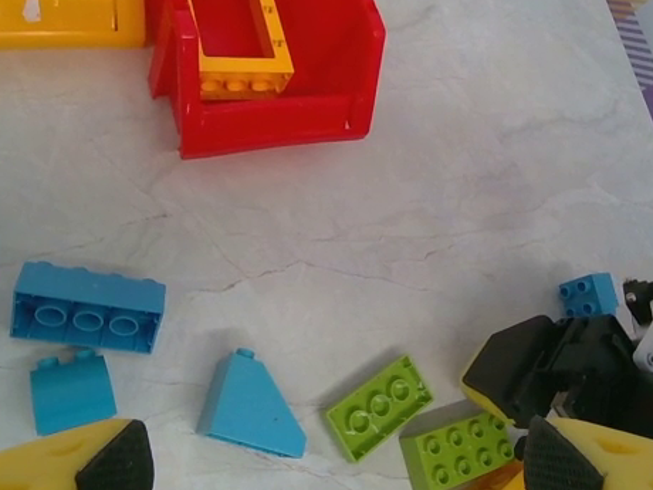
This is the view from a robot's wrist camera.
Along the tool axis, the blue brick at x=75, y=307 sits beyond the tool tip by 148 millimeters.
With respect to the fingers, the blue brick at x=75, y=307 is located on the left.
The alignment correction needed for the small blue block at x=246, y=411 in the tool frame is 42 millimeters to the left and 117 millimeters down.
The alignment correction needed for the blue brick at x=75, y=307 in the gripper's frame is 119 millimeters to the left and 68 millimeters down.
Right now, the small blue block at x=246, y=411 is 182 millimeters from the gripper tips.
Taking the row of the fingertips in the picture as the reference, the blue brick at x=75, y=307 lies above it.
